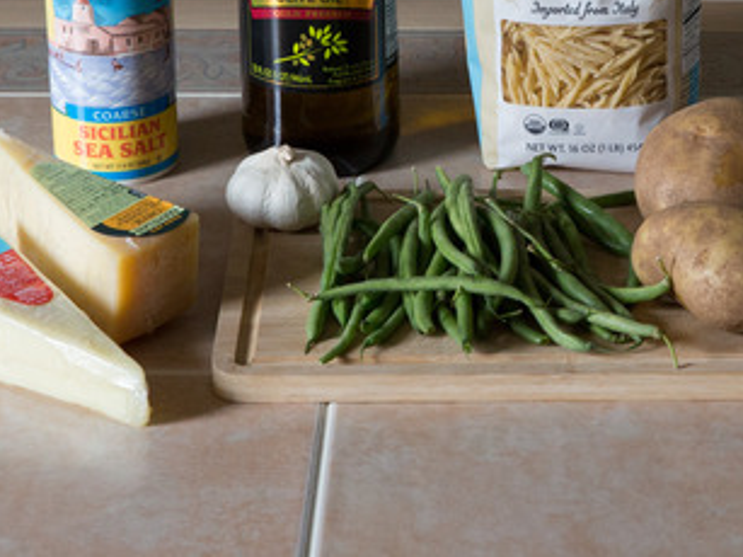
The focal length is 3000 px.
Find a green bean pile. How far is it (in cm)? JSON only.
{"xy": [475, 267], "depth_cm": 153.5}
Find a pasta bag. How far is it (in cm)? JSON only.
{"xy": [579, 10], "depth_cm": 168.3}
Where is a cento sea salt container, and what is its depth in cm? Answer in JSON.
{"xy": [110, 10], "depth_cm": 165.0}
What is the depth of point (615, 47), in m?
1.692
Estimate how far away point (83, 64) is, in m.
1.669
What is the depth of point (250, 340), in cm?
152.4
